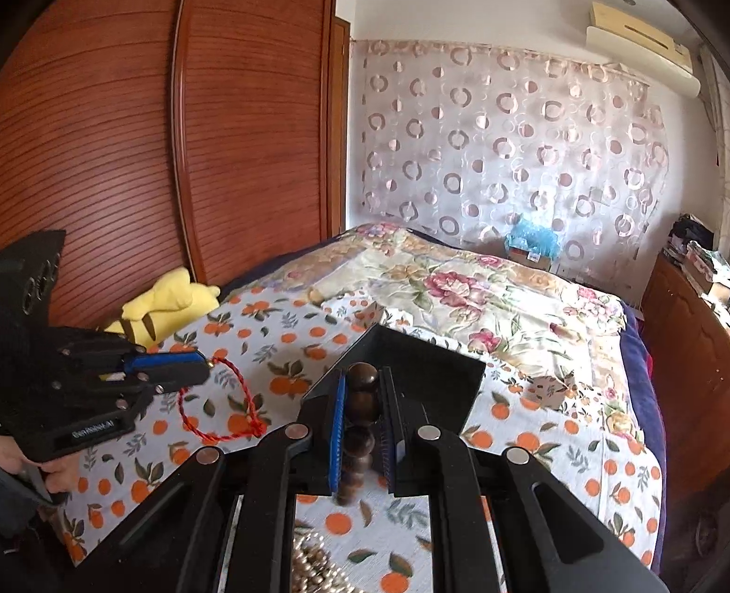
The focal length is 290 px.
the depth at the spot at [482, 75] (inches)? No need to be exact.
54
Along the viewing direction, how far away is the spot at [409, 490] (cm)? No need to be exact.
6
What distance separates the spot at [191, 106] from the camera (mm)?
611
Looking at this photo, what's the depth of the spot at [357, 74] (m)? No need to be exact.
1.76
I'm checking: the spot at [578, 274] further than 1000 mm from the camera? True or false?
true
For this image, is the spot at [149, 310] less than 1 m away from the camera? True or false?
true
